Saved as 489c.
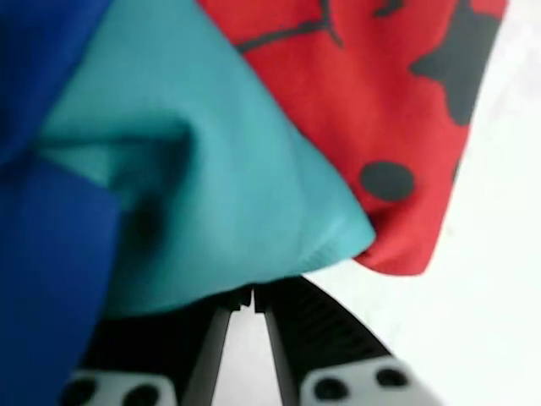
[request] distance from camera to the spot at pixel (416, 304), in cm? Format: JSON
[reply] {"answer_cm": 8.7}
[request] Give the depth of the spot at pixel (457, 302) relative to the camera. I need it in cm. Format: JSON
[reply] {"answer_cm": 8.7}
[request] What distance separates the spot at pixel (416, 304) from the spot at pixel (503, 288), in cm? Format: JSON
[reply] {"answer_cm": 1.9}
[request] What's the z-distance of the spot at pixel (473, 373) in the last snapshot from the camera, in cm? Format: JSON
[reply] {"answer_cm": 10.1}
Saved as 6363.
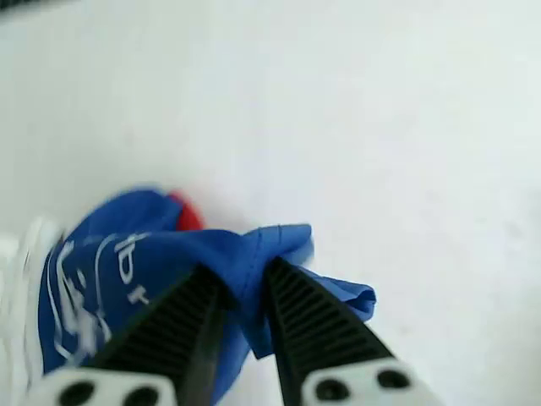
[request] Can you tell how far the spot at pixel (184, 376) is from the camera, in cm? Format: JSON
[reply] {"answer_cm": 7.9}
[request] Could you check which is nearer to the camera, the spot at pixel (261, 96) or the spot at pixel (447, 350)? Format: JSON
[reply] {"answer": "spot at pixel (447, 350)"}
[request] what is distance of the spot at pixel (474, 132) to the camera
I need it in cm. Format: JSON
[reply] {"answer_cm": 30.4}
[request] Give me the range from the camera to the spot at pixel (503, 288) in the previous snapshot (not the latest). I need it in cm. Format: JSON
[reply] {"answer_cm": 8.6}
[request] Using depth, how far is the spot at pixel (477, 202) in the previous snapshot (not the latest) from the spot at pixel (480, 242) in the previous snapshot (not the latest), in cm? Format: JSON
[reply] {"answer_cm": 1.0}
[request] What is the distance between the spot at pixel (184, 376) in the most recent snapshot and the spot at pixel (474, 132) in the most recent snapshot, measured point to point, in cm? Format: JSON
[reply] {"answer_cm": 30.3}
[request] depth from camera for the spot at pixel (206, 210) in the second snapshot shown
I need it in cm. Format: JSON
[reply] {"answer_cm": 33.6}
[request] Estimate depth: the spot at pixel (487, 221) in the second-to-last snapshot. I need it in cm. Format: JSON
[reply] {"answer_cm": 7.7}
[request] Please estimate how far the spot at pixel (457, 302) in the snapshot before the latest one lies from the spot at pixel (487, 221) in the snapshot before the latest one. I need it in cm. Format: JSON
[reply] {"answer_cm": 2.2}
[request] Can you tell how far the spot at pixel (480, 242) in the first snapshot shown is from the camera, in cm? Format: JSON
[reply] {"answer_cm": 7.9}
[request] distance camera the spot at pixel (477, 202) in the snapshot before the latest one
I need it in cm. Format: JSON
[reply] {"answer_cm": 7.5}
